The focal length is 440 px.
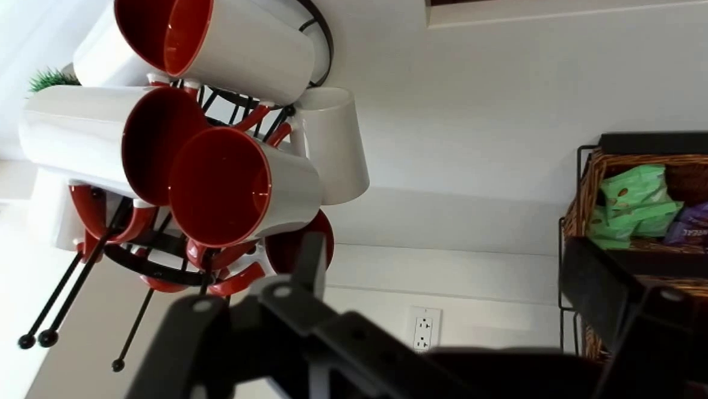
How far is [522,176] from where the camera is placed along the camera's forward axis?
70.3 cm

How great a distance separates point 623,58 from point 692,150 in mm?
174

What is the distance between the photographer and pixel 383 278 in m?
0.979

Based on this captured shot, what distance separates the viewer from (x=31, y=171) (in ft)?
3.116

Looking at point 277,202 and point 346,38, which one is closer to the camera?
point 277,202

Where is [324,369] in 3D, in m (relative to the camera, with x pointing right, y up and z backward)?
(-0.006, -0.036, -0.093)

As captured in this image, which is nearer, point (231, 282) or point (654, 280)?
point (231, 282)

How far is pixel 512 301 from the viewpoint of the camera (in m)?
0.891

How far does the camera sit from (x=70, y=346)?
0.766 m

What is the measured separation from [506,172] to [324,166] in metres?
0.354

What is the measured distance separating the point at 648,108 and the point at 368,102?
0.352m

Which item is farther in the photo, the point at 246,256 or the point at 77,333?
the point at 77,333

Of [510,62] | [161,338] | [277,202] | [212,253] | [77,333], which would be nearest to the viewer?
[161,338]

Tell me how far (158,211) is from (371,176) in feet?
1.520

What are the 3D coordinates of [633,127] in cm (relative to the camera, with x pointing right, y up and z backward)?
(36.1, 9.3, -56.9)

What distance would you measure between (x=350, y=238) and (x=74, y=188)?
0.703 metres

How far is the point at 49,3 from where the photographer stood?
0.587 meters

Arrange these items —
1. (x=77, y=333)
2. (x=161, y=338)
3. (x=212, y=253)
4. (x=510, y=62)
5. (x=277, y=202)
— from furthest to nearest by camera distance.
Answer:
(x=77, y=333), (x=510, y=62), (x=212, y=253), (x=277, y=202), (x=161, y=338)

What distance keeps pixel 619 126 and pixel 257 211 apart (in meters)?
0.478

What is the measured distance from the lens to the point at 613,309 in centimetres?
12.7

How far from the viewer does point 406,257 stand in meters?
0.988

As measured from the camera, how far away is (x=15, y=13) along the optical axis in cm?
61.4

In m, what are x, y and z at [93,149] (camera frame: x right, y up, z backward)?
(-0.185, 0.036, -0.316)
